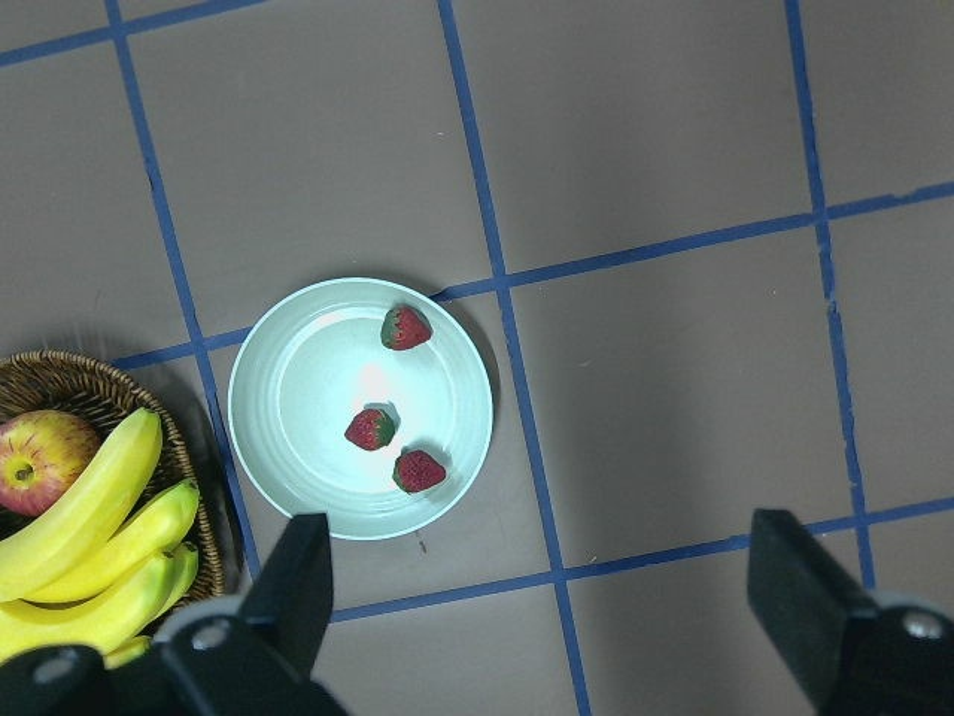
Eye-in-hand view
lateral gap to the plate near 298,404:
Left: 16.6 cm
